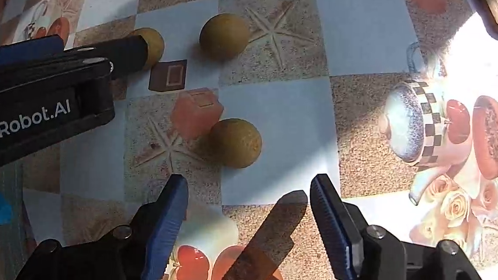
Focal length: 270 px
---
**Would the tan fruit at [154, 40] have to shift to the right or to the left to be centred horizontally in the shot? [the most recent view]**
Right

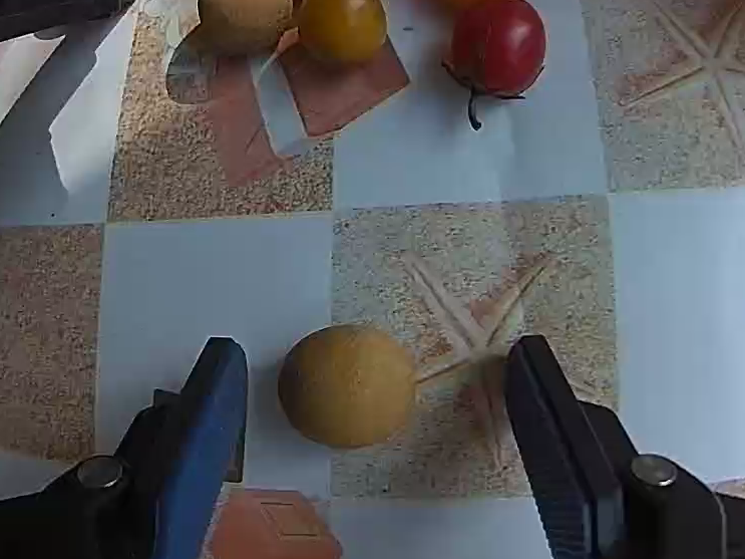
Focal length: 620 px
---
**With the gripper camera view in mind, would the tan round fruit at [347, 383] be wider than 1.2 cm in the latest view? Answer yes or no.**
Yes

